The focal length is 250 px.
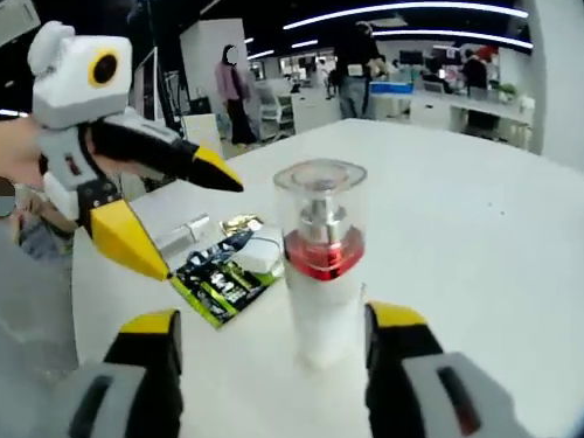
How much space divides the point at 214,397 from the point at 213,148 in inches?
86.45

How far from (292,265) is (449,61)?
493.3cm

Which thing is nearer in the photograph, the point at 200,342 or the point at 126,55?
the point at 126,55

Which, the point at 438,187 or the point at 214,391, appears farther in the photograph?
the point at 438,187

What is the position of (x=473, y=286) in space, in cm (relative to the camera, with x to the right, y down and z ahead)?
(21.2, 8.2, 21.9)

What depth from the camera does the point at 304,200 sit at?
0.115 meters

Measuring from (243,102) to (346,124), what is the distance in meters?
2.699

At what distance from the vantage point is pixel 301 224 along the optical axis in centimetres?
12.3

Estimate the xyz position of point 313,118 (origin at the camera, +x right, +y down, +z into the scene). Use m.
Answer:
(0.273, -1.195, 2.756)

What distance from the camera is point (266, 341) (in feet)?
0.693

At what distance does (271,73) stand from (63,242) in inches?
211.84

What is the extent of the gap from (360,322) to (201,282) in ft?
0.618

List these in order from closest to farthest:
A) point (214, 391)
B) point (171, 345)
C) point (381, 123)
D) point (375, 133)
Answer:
point (171, 345)
point (214, 391)
point (375, 133)
point (381, 123)

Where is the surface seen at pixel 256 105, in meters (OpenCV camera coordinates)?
(-0.510, -1.672, 3.322)

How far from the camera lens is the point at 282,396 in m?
0.162

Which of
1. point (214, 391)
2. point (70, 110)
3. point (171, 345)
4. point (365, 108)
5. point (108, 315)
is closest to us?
point (171, 345)

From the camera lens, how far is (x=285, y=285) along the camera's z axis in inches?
10.73

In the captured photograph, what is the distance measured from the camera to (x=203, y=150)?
18.7 centimetres

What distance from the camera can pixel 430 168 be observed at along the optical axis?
50.1 cm

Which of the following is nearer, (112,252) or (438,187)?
(112,252)

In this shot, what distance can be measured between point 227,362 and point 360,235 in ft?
0.553

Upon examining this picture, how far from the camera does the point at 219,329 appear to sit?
225 mm

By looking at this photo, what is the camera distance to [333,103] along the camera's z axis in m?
2.435
